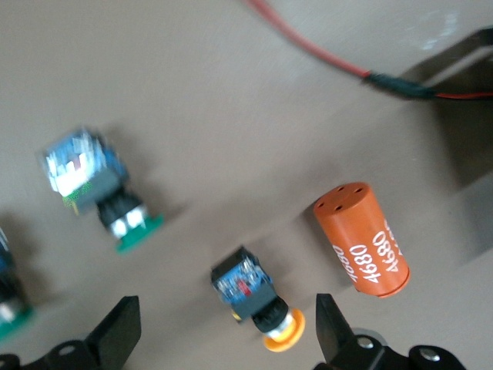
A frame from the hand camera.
- Tell me the end-effector-frame translation to the orange cylinder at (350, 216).
- 8.0 cm to the right, 3.9 cm up and 4.5 cm forward
